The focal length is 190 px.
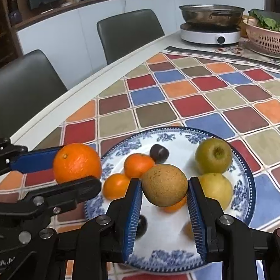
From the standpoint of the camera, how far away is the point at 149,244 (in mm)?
190

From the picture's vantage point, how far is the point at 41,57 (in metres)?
0.732

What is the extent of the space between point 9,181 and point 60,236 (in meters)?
0.313

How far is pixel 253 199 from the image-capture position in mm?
189

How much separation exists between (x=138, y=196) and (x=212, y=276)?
0.140m

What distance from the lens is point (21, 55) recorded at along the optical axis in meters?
0.774

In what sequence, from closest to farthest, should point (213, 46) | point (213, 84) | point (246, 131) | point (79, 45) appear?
1. point (246, 131)
2. point (213, 84)
3. point (213, 46)
4. point (79, 45)

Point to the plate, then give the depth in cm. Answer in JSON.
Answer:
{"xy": [246, 182], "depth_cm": 21.0}

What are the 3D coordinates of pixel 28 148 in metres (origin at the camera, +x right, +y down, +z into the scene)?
(-0.234, 0.020, 0.359)

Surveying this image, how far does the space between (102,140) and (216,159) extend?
7.89 inches

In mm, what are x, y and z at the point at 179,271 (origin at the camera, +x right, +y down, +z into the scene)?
(33, 129, 155)

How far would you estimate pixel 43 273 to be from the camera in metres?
0.050

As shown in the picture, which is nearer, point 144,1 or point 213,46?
point 213,46

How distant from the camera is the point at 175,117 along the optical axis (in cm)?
34.8

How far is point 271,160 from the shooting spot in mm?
238

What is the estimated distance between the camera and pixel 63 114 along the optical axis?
42.9 cm

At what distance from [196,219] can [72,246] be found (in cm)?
5.6

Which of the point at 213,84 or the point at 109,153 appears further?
the point at 213,84

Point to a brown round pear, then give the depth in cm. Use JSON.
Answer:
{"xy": [164, 184], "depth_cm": 10.4}
